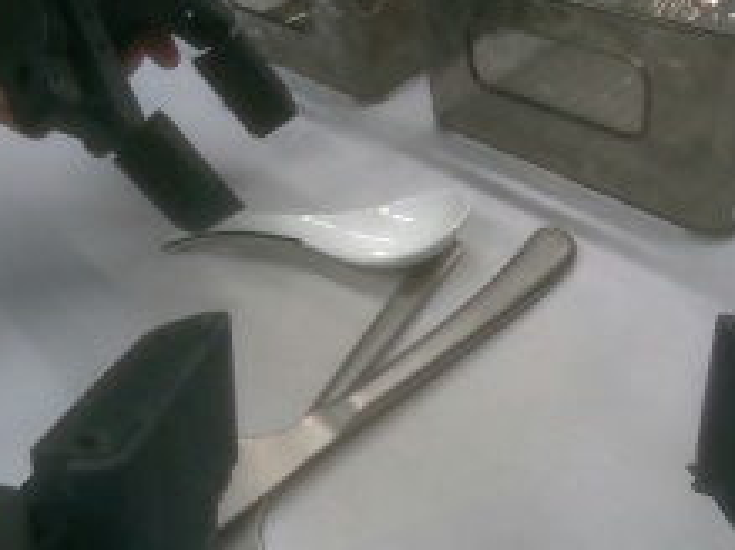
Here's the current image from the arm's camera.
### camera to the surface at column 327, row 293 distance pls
28 cm

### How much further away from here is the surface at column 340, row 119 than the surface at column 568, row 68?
11 cm

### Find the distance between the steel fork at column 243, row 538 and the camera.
20 cm

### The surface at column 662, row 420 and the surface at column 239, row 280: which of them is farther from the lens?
the surface at column 239, row 280

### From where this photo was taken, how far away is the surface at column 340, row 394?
23 cm

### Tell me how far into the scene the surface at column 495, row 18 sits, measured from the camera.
28 cm

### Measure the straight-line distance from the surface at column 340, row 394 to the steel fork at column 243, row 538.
5 cm

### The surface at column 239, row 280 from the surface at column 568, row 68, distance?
15 cm

